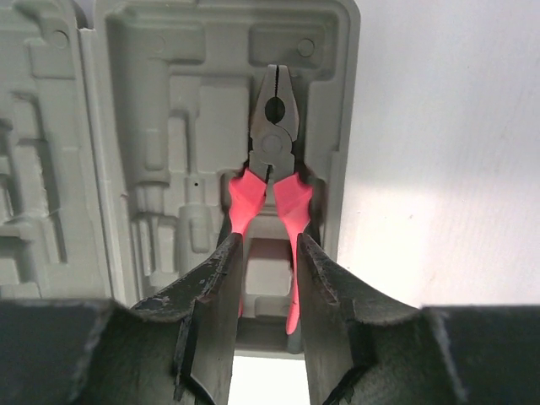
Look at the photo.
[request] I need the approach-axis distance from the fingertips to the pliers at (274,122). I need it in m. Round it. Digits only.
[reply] 0.06
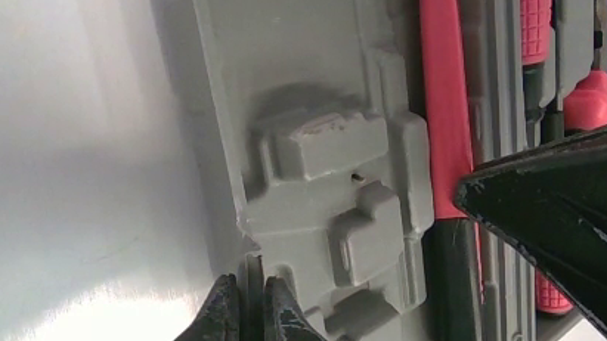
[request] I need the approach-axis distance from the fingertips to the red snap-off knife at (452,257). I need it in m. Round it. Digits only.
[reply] 0.05
